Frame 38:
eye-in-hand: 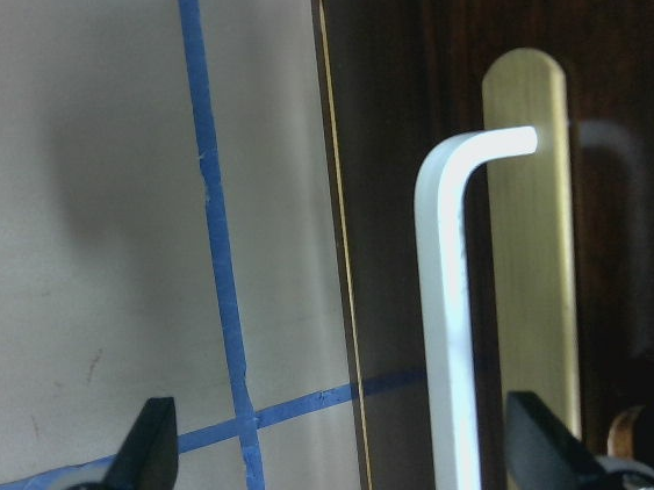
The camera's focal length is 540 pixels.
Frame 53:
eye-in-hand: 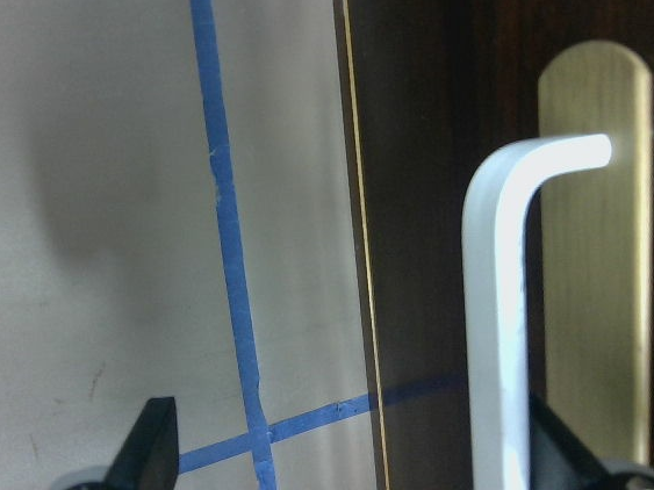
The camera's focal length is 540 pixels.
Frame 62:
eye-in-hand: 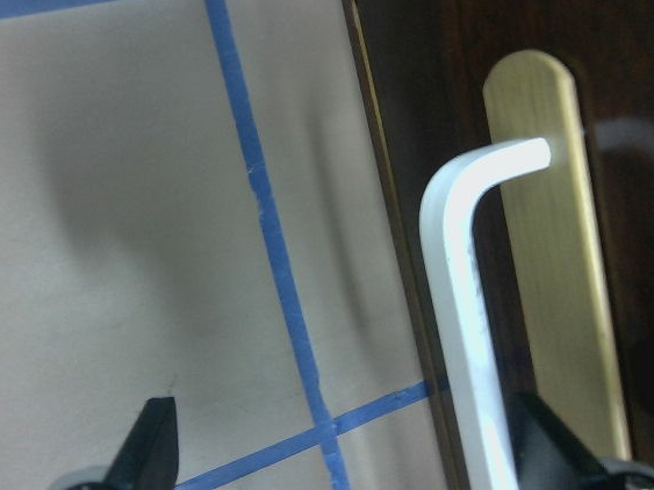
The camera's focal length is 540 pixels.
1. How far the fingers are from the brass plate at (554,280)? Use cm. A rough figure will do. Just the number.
8
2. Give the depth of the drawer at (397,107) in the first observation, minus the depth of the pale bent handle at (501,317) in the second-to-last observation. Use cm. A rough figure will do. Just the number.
9
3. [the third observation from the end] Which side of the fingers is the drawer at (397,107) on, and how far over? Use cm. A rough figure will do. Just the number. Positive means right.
3
